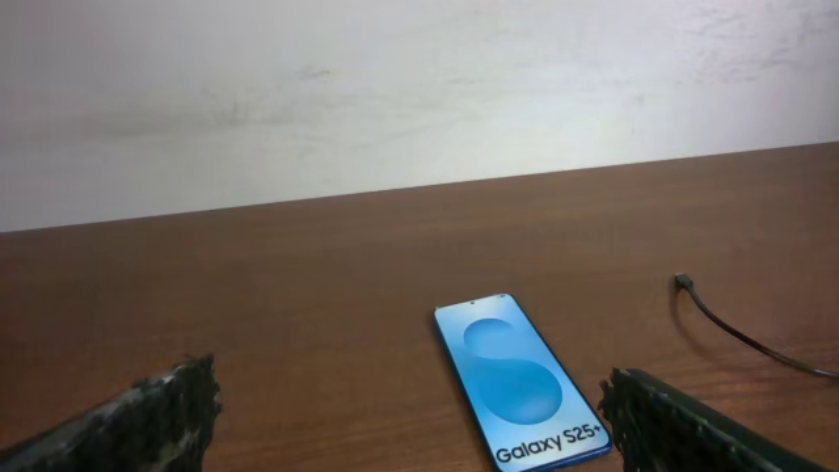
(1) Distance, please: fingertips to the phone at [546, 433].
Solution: Approximately 8.4in.
